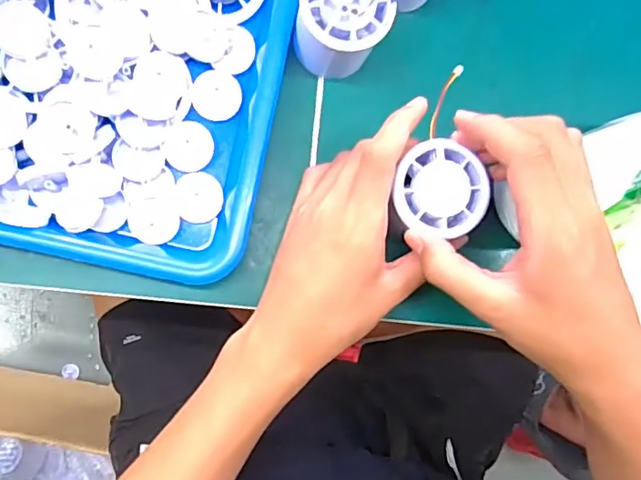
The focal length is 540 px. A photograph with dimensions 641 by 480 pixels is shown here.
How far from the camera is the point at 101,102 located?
325 millimetres

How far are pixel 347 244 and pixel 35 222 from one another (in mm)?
190

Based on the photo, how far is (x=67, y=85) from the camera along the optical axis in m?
0.323

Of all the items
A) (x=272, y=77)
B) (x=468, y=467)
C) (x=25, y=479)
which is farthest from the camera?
(x=25, y=479)

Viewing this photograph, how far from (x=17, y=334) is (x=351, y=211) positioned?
0.979 meters

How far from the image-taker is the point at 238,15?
1.175 ft

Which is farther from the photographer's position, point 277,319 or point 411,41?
point 411,41

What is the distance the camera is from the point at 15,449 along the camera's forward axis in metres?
0.788

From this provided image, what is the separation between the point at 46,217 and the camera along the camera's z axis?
0.323 m

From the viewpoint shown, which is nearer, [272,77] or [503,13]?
[272,77]

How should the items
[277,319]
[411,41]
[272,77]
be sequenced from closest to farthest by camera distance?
1. [277,319]
2. [272,77]
3. [411,41]

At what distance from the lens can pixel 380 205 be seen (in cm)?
29.8

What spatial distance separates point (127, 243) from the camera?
336mm

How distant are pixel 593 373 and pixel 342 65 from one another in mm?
240

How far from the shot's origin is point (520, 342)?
0.288 m

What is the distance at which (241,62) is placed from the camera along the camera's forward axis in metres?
0.354

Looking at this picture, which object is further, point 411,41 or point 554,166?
point 411,41

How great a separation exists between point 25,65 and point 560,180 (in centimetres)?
30.7

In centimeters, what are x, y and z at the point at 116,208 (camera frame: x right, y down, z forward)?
(-12.9, -1.9, 33.4)

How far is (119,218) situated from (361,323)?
0.164 meters

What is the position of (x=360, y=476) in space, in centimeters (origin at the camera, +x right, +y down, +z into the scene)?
(2.8, 17.3, 38.3)

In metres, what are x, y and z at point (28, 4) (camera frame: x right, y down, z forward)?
(-0.176, -0.141, 0.325)

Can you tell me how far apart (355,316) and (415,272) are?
0.149 ft
